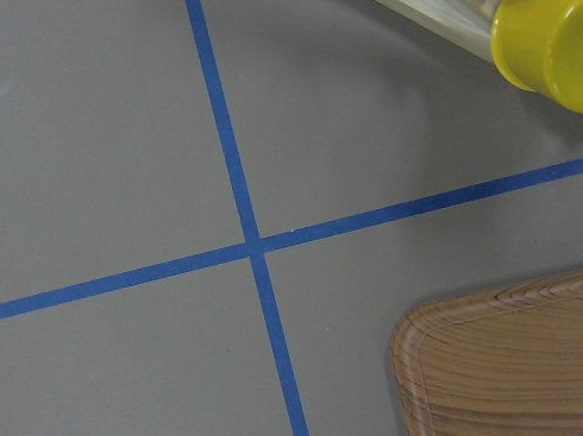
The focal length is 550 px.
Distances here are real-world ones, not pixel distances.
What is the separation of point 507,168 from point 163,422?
28.3cm

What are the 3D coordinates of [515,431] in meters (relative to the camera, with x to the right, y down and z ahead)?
(0.141, 0.135, 0.349)

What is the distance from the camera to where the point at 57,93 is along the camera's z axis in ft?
1.18

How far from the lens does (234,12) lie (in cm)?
36.9

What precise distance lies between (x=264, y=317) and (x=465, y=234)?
144 mm

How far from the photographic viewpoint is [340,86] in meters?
0.37

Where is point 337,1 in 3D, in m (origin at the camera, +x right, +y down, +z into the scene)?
(0.030, -0.145, 0.374)

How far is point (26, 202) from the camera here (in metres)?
0.36

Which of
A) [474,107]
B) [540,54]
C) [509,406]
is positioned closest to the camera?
[540,54]

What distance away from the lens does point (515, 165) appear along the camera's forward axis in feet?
1.23

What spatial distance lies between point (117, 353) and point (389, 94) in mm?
248

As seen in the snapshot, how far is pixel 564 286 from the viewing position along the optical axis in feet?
1.18

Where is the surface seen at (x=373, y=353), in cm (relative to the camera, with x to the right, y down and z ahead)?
(5.3, 8.9, 36.3)

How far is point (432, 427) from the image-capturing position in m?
0.35

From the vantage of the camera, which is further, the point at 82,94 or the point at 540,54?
the point at 82,94

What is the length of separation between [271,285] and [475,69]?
0.654ft

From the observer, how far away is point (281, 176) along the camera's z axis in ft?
1.20

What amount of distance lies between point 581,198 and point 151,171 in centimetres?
28.7

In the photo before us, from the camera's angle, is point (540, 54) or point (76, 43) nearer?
point (540, 54)

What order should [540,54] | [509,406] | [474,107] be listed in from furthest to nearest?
1. [474,107]
2. [509,406]
3. [540,54]

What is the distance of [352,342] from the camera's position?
1.191ft

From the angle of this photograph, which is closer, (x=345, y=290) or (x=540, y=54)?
(x=540, y=54)

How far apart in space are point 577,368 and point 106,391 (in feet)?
0.99
